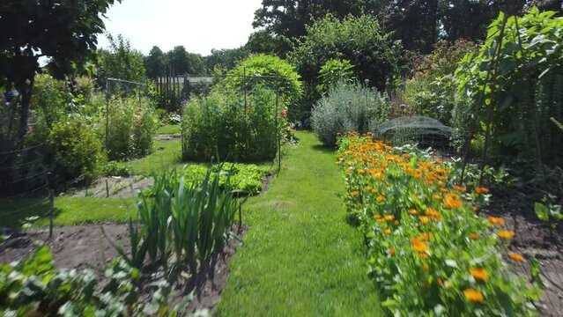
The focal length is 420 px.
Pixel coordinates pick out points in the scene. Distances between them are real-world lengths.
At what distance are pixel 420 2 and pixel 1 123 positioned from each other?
110 feet

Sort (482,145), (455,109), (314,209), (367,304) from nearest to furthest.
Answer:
(367,304), (314,209), (482,145), (455,109)

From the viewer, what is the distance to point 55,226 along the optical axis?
4609 mm

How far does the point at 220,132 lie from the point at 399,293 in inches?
271

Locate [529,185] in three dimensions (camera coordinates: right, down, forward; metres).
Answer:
(2.72, 0.29, 4.56)

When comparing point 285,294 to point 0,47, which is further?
point 0,47

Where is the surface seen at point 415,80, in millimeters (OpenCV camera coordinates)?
(4089, -2381, 12680)

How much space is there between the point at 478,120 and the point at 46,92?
763 centimetres

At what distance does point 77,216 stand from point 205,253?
2361 mm

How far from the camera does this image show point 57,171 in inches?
259

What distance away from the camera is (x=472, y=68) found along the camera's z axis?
521 cm

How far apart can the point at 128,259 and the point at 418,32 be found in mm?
35210

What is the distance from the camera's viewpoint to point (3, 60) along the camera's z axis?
5867mm

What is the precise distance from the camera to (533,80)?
4.98 m

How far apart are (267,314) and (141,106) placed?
8.97m

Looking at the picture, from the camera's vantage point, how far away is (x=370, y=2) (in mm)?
38688

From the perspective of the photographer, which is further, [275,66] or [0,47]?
[275,66]

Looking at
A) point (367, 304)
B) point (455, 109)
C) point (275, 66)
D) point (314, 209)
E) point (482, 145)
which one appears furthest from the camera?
point (275, 66)

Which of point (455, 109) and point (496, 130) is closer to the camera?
point (496, 130)

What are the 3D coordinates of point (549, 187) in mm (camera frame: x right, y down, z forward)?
(2696, 288, 4180)

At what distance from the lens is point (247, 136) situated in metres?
8.84

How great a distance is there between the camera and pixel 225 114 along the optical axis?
882cm

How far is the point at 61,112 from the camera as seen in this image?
747 centimetres
